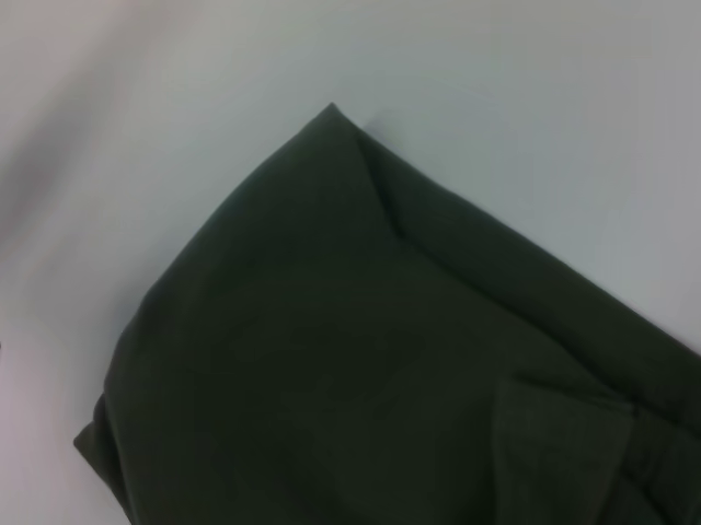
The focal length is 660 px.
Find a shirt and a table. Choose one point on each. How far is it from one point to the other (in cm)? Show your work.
Shirt: at (372, 361), depth: about 31.8 cm
Table: at (526, 119), depth: about 34.4 cm
Offset in the image plane: about 14.5 cm
Depth offset = 34.4 - 31.8 = 2.6 cm
Straight-line distance = sqrt(offset in the image plane^2 + depth offset^2) = sqrt(14.5^2 + 2.6^2) = 14.7 cm
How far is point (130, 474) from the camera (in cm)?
32.9
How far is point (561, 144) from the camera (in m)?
0.33
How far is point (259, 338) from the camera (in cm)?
33.8
